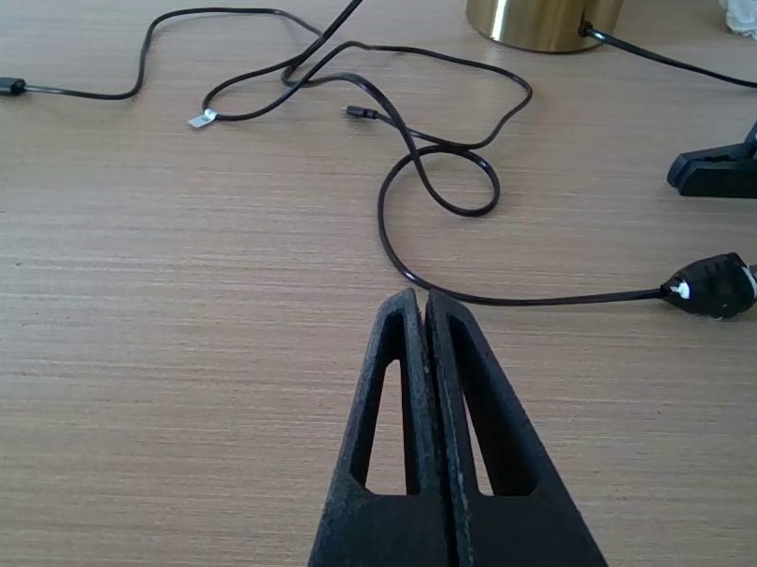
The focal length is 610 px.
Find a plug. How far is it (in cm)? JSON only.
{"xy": [716, 288], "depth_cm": 29.9}
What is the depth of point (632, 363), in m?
0.294
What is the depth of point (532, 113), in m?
0.414
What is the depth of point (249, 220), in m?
0.343
